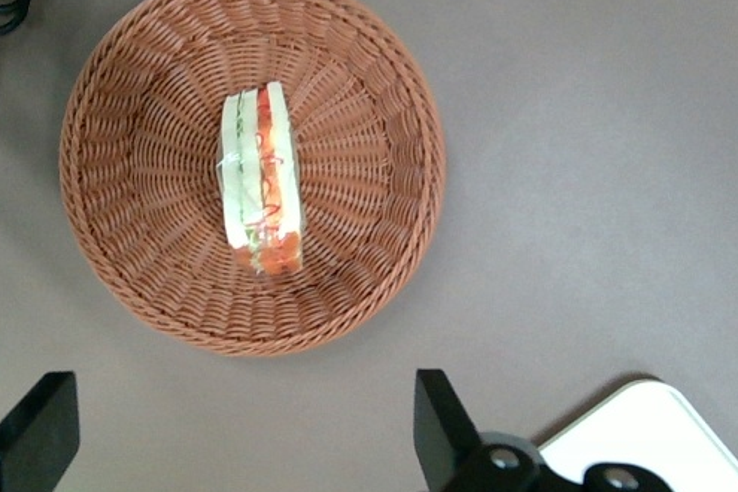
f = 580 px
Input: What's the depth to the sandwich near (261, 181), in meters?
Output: Roughly 0.385m.
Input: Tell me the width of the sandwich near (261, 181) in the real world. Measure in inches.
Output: Roughly 2.1in.
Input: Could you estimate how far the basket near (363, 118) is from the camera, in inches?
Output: Roughly 18.4in.
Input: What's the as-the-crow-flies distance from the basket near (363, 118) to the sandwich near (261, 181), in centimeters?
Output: Roughly 12.0cm.
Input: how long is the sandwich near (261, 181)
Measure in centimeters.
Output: Roughly 14.1cm.
